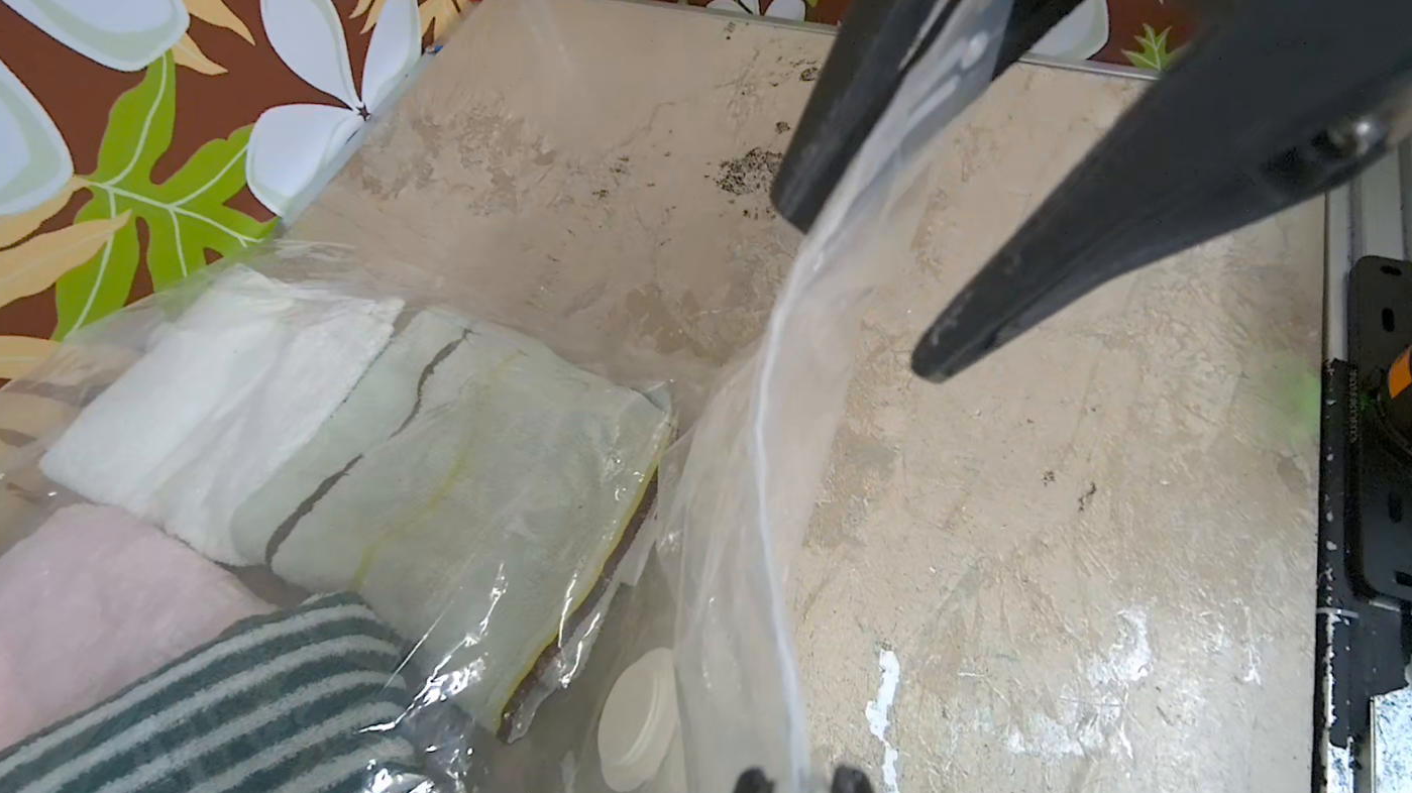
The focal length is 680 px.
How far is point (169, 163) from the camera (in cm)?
47.1
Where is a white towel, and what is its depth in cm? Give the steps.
Pixel: (245, 374)
Edge pixels: (144, 516), (286, 283)
Size in pixels = √((286 − 144)² + (516 − 283)²) = 273 px
True size ≈ 15.5 cm
Depth = focal length × true size ÷ size in pixels = 680 × 15.5 ÷ 273 = 38.6 cm
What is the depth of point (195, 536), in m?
0.35
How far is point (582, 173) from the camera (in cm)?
51.4
